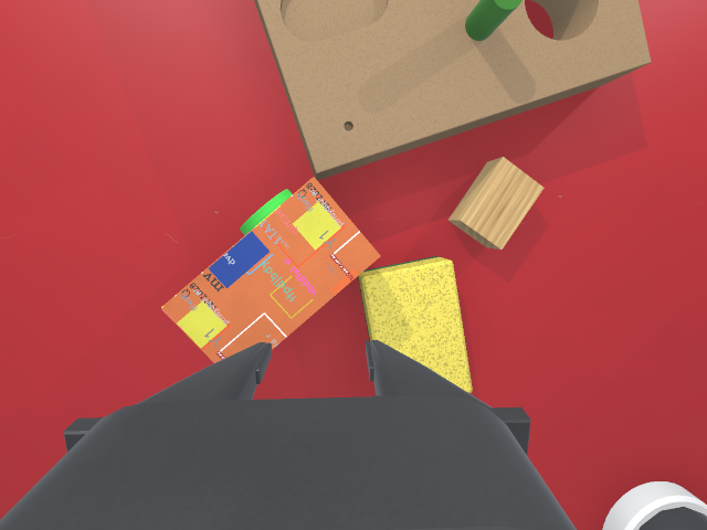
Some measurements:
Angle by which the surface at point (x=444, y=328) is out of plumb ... 90°
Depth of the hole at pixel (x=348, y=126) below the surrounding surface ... 0.3in
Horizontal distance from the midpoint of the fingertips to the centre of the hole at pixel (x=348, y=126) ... 4.2in
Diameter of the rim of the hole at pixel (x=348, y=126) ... 0.2in
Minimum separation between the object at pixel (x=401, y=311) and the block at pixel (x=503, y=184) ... 1.0in
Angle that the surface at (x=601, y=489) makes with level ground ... 0°
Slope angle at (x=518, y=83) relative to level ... 0°
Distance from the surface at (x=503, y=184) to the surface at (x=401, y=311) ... 4.2in
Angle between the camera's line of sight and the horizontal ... 81°
